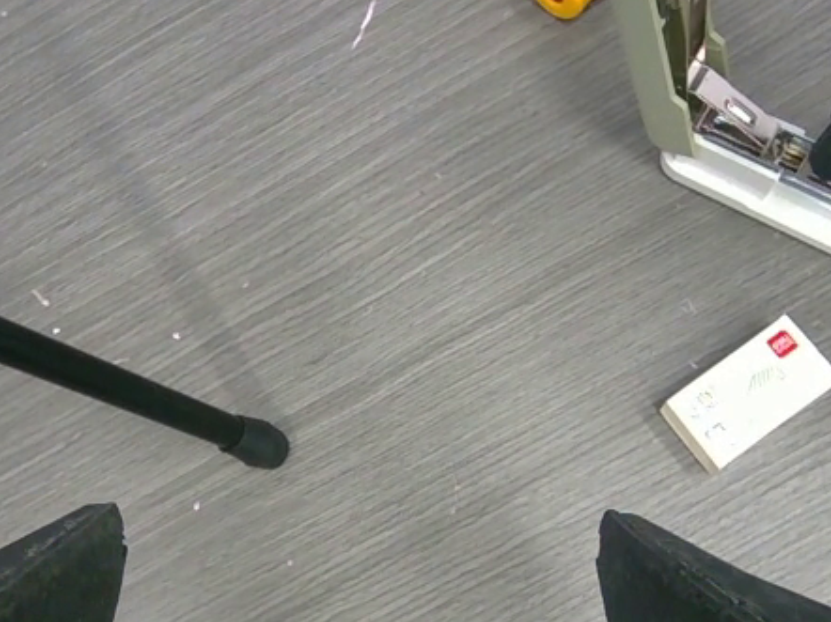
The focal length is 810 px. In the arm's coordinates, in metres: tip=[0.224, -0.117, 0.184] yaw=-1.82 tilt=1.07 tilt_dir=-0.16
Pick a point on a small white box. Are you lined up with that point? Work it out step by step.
Small white box: pixel (773, 376)
Where the gripper would land if lowered vertically: (431, 551)
Gap right in the picture: about 0.126 m
Gap up in the picture: about 0.060 m
Picture right, in the arm's axes = (cos(yaw), sin(yaw)) = (cos(-1.82), sin(-1.82)) = (-0.247, -0.969)
Picture up, in the arm's axes = (-sin(yaw), cos(yaw)) = (0.969, -0.247)
Move = gap right * picture right + gap up * picture up = 0.126 * (-0.247, -0.969) + 0.060 * (0.969, -0.247) = (0.027, -0.137) m
Target = tip + move = (0.224, -0.117) + (0.027, -0.137) = (0.251, -0.254) m
Length of the move = sqrt(0.027^2 + (-0.137)^2) = 0.140 m
Lined up (within 0.02 m)? 0.140 >= 0.02, so no
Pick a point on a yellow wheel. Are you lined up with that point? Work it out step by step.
Yellow wheel: pixel (568, 4)
Where the gripper would land if lowered vertically: (431, 551)
Gap right in the picture: about 0.062 m
Gap up in the picture: about 0.219 m
Picture right, in the arm's axes = (cos(yaw), sin(yaw)) = (cos(-1.82), sin(-1.82)) = (-0.247, -0.969)
Picture up, in the arm's axes = (-sin(yaw), cos(yaw)) = (0.969, -0.247)
Move = gap right * picture right + gap up * picture up = 0.062 * (-0.247, -0.969) + 0.219 * (0.969, -0.247) = (0.197, -0.114) m
Target = tip + move = (0.224, -0.117) + (0.197, -0.114) = (0.421, -0.231) m
Length of the move = sqrt(0.197^2 + (-0.114)^2) = 0.228 m
Lined up (within 0.02 m)? 0.228 >= 0.02, so no
